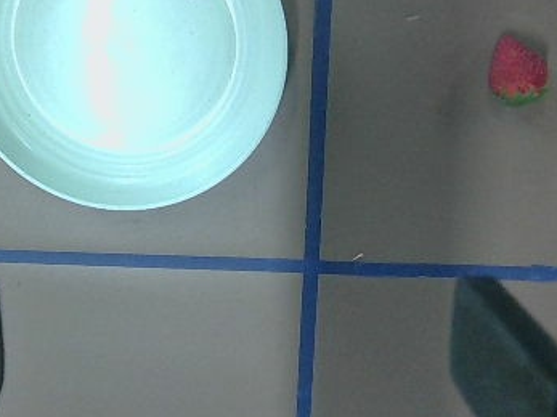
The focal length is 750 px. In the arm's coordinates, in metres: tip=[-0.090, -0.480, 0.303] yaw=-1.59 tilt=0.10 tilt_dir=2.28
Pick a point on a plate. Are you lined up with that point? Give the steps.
Plate: pixel (117, 39)
Going straight down, the gripper lands at: (241, 40)
Offset right in the image ~ -0.074 m
Offset up in the image ~ 0.000 m
Image right, in the arm's axes = (cos(yaw), sin(yaw)) = (cos(-1.59), sin(-1.59)) = (-0.019, -1.000)
Image up, in the arm's axes = (-sin(yaw), cos(yaw)) = (1.000, -0.019)
Move = offset right * image right + offset up * image up = -0.074 * (-0.019, -1.000) + 0.000 * (1.000, -0.019) = (0.001, 0.074) m
Target = tip + move = (-0.090, -0.480) + (0.001, 0.074) = (-0.089, -0.406) m
Length of the move = sqrt(0.001**2 + 0.074**2) = 0.074 m
Lined up (within 0.02 m)? 0.074 >= 0.02, so no
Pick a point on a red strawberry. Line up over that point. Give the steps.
Red strawberry: pixel (517, 79)
Going straight down, the gripper lands at: (241, 40)
Offset right in the image ~ 0.152 m
Offset up in the image ~ -0.018 m
Image right, in the arm's axes = (cos(yaw), sin(yaw)) = (cos(-1.59), sin(-1.59)) = (-0.019, -1.000)
Image up, in the arm's axes = (-sin(yaw), cos(yaw)) = (1.000, -0.019)
Move = offset right * image right + offset up * image up = 0.152 * (-0.019, -1.000) + (-0.018) * (1.000, -0.019) = (-0.021, -0.152) m
Target = tip + move = (-0.090, -0.480) + (-0.021, -0.152) = (-0.111, -0.632) m
Length of the move = sqrt((-0.021)**2 + (-0.152)**2) = 0.153 m
Lined up already (within 0.02 m)? 0.153 >= 0.02, so no
